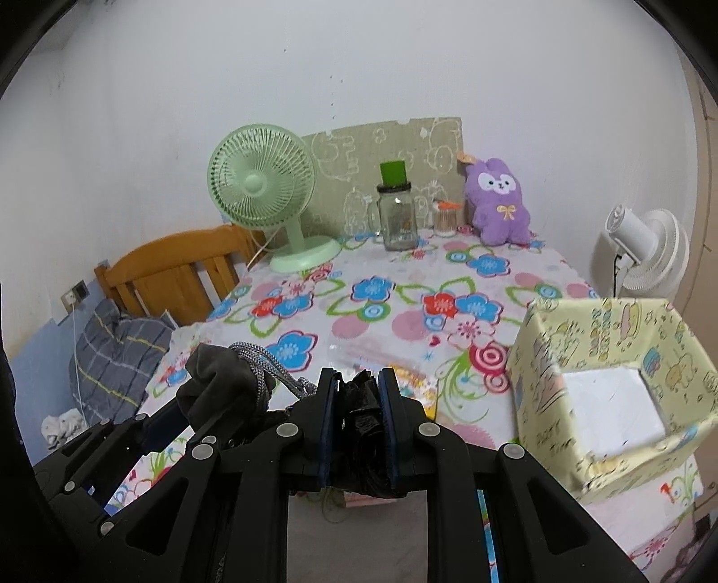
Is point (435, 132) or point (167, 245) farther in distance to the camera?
point (167, 245)

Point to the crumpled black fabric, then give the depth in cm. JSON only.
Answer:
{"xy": [361, 412], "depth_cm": 10.7}

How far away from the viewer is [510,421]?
0.701ft

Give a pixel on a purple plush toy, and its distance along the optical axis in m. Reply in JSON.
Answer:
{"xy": [497, 204], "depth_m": 0.494}

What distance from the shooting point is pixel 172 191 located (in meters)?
0.668

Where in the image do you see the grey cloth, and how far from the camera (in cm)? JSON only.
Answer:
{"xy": [220, 386], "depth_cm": 11.8}

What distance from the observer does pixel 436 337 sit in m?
0.334

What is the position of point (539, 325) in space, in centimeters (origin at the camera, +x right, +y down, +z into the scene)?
(13.7, 1.4, 17.4)

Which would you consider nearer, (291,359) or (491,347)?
(491,347)

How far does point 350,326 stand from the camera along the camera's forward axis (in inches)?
15.08

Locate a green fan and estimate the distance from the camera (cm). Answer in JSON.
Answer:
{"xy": [265, 193], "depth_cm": 44.6}

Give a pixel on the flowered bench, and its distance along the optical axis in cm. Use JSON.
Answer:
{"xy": [382, 286], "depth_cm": 45.6}

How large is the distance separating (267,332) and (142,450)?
0.322 m

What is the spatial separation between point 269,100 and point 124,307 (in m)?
1.094

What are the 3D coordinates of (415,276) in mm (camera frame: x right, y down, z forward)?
(101, -53, 468)

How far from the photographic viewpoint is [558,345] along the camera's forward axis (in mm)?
206

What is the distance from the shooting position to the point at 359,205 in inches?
26.20

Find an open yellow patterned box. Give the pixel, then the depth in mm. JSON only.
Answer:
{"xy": [538, 358], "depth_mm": 165}

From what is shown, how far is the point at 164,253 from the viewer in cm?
76.3

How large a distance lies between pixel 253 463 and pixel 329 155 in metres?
0.679

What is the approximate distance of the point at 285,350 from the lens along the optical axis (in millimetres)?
365

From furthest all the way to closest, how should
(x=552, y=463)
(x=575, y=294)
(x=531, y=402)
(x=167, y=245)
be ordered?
1. (x=167, y=245)
2. (x=575, y=294)
3. (x=531, y=402)
4. (x=552, y=463)

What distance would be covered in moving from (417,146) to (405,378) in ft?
1.825
